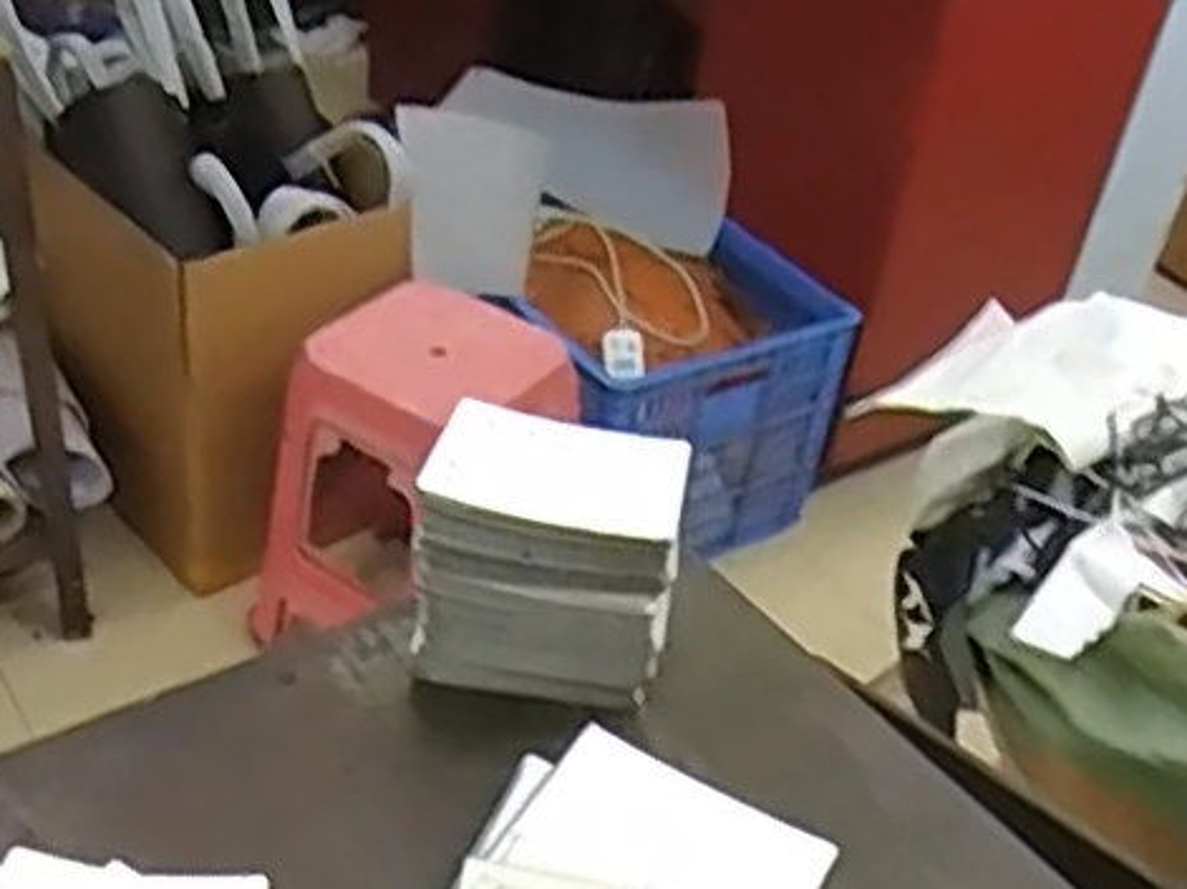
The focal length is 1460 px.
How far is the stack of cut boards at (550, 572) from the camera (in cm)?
63.2
